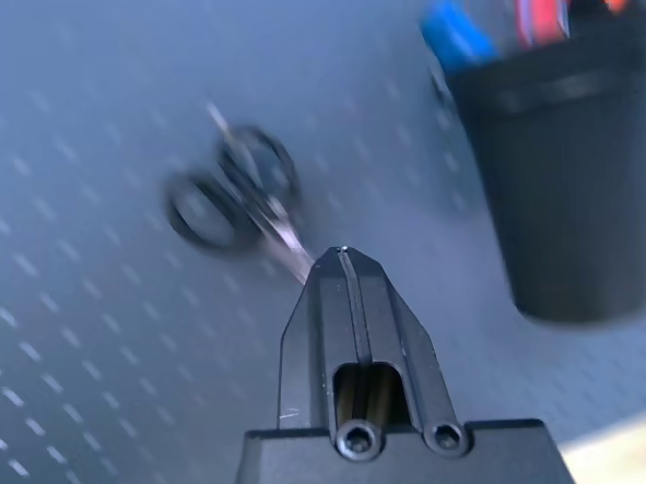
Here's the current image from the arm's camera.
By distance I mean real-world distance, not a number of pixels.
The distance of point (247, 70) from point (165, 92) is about 4 cm.
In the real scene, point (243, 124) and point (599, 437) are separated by 31 cm, point to point.
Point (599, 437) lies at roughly 29 cm from the camera.
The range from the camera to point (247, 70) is 21 cm.
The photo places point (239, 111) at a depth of 21 cm.
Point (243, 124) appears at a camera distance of 22 cm.
